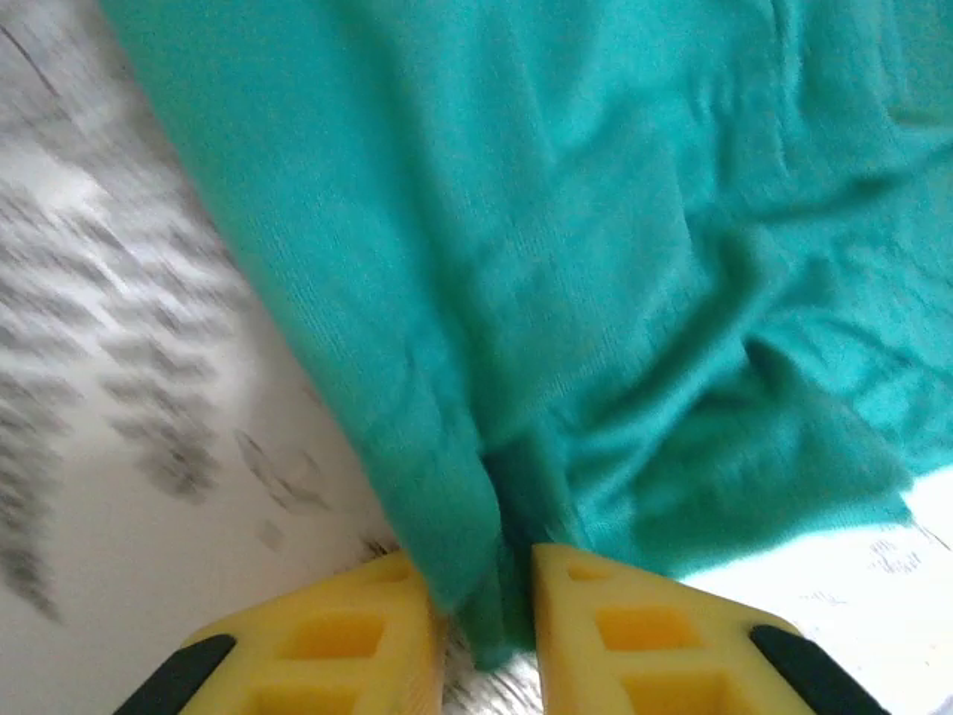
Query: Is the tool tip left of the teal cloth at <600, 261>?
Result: Yes.
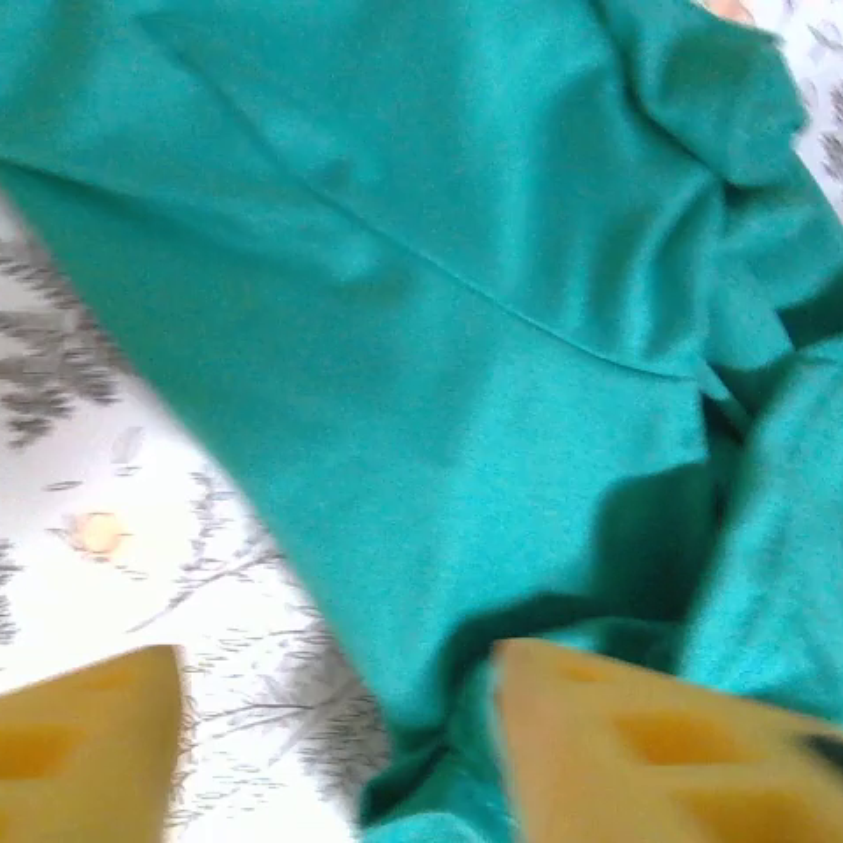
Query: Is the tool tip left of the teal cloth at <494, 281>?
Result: Yes.
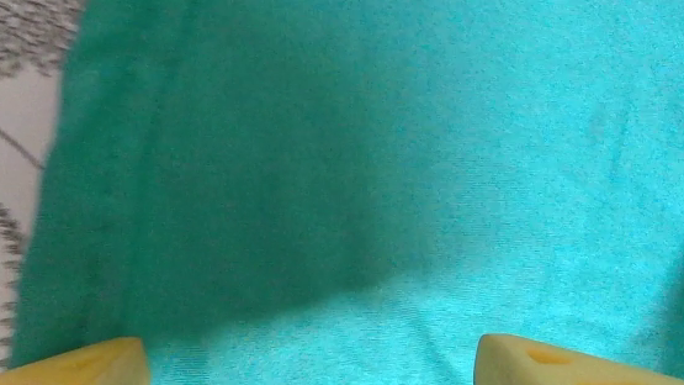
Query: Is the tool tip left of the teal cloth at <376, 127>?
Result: Yes.
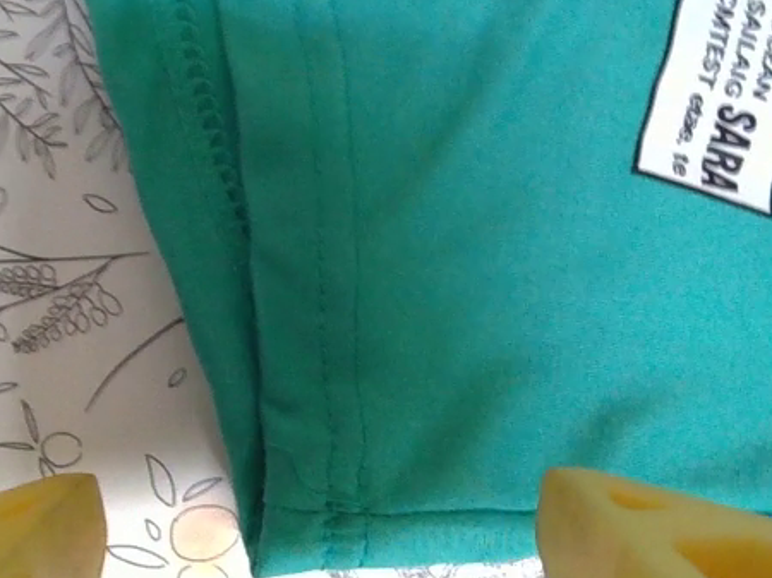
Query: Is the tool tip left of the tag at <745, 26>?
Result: Yes.
